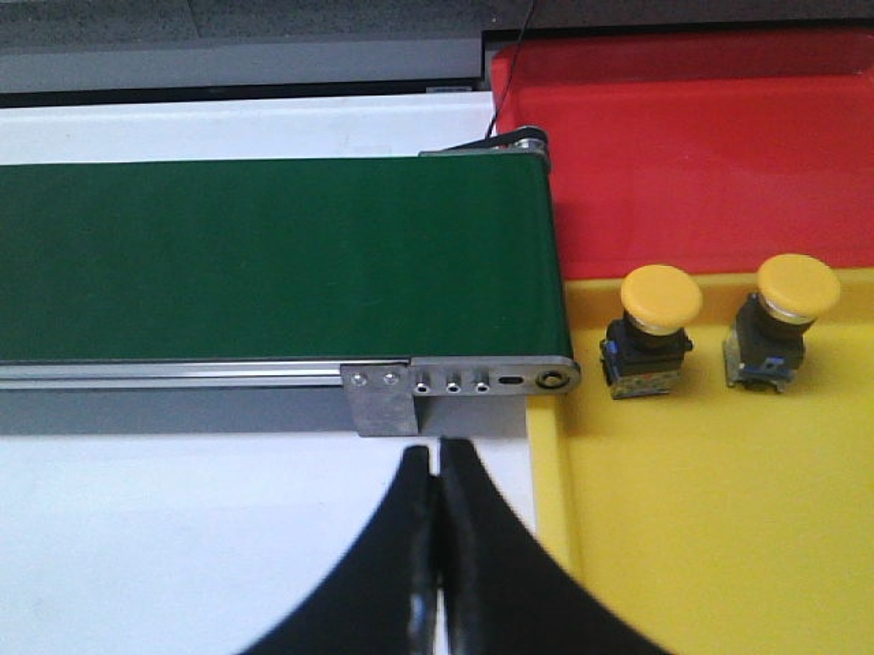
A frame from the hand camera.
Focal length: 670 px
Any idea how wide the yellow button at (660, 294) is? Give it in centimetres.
About 3.6 centimetres.
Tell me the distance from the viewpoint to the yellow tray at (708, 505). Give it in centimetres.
About 33.5 centimetres.
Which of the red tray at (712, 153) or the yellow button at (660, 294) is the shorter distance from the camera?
The yellow button.
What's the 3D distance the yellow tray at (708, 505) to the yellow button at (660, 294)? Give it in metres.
About 0.108 metres.
